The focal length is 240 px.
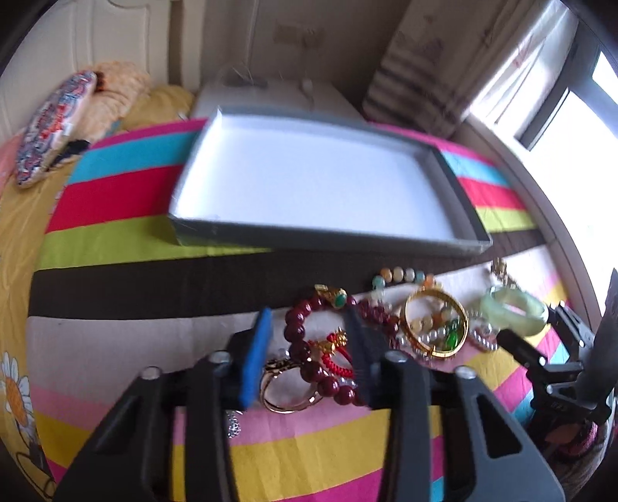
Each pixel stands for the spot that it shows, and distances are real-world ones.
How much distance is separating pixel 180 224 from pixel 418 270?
205mm

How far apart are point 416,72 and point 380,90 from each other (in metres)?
0.143

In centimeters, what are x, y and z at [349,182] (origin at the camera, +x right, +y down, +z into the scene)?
(4.4, -7.7, 24.5)

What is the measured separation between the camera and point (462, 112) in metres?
0.428

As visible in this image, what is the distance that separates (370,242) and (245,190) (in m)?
0.122

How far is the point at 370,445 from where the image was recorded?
0.123 meters

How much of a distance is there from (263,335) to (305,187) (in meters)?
0.166

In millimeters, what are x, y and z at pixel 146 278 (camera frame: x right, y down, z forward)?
(-124, 19, 153)

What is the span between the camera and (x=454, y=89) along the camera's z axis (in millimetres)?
443

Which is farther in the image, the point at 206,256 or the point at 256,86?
the point at 256,86

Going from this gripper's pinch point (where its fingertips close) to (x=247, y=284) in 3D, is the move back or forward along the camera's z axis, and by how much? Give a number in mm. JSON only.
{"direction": "forward", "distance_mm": 39}

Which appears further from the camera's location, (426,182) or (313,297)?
(426,182)

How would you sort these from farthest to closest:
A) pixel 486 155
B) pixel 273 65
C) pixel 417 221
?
pixel 273 65, pixel 486 155, pixel 417 221

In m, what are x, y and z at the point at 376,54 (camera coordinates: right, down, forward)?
(0.279, -0.815, 0.687)

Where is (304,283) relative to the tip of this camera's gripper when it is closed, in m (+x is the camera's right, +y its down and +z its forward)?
(-0.003, -0.013, 0.048)

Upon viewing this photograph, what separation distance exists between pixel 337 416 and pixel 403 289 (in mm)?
117

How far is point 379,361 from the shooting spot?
0.077 m

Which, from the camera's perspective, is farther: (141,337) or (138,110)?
(138,110)

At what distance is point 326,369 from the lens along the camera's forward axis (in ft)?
0.445

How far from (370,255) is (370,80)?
987 mm

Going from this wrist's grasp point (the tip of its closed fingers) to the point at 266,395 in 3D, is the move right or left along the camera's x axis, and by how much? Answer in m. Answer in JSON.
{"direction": "left", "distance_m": 0.026}

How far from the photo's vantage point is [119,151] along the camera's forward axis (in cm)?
20.9

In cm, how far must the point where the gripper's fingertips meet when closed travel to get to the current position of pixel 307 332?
3.3

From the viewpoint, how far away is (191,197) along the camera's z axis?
18.2cm

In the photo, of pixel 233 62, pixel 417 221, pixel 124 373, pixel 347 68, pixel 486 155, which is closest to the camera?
pixel 124 373

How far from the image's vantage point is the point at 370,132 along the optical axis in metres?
0.278

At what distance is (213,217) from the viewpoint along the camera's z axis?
7.35 inches
